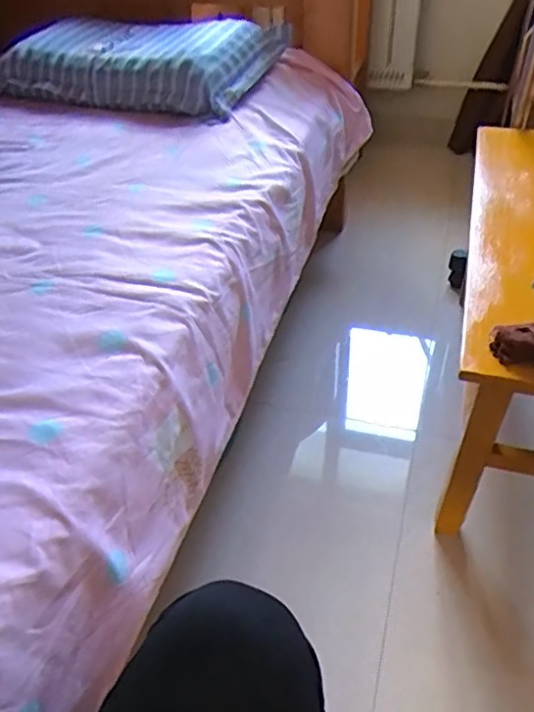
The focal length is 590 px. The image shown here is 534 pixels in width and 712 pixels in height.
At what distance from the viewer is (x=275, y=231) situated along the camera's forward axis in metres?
1.008

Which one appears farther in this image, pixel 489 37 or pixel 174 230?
pixel 489 37

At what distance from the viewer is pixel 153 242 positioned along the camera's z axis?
3.002 feet

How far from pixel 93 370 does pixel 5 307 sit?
0.622 ft

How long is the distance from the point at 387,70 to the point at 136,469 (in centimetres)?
169.1

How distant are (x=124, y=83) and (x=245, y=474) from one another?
831mm

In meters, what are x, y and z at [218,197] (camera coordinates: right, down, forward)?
(-0.080, -0.258, 0.973)

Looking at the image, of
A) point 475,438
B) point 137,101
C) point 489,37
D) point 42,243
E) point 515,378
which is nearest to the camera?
point 515,378

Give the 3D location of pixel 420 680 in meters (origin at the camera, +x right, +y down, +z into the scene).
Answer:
(0.222, 0.469, 0.833)

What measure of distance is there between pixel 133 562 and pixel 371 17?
175.9 centimetres

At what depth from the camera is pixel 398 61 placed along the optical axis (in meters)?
1.876

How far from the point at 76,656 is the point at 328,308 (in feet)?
4.466

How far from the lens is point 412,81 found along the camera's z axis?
192.5 cm

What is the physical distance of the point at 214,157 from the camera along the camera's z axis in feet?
3.645

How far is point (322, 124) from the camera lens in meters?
1.293

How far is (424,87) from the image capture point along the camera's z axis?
192.9cm

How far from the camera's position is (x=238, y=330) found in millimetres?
900

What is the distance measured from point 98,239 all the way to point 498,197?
665mm

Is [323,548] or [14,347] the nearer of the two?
[14,347]

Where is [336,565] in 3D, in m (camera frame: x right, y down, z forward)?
(0.114, 0.345, 0.956)

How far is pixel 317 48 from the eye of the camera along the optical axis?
1.365m

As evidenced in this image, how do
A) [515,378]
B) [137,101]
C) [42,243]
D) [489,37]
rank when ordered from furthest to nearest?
1. [489,37]
2. [137,101]
3. [42,243]
4. [515,378]
